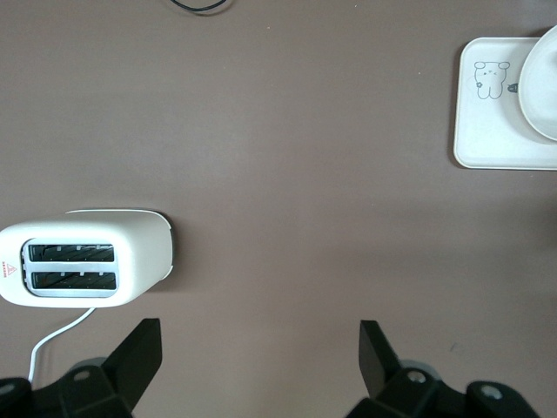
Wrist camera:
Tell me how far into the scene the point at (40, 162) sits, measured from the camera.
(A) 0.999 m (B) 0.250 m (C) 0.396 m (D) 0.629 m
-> (D)
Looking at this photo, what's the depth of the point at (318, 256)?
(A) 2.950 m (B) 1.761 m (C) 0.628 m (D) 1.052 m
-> (C)
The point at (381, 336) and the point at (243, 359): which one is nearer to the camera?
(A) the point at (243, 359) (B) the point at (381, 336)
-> (B)
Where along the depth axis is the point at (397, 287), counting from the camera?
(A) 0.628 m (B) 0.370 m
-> (A)
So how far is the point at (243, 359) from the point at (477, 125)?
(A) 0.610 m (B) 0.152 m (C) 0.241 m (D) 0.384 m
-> (A)
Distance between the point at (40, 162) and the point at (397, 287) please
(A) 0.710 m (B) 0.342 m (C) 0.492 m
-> (A)
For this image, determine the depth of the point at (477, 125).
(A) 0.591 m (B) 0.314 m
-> (A)
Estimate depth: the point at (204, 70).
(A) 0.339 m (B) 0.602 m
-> (B)
